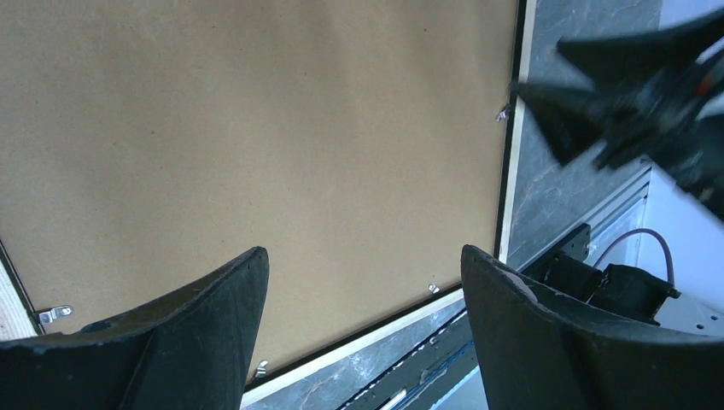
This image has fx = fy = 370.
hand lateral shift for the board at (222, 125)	Left by 9.4 cm
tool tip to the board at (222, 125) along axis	11.7 cm
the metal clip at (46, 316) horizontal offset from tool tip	Left by 19.2 cm
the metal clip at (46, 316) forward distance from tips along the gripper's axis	1.0 cm
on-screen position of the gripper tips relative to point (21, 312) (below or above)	Above
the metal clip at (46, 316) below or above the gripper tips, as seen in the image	Below
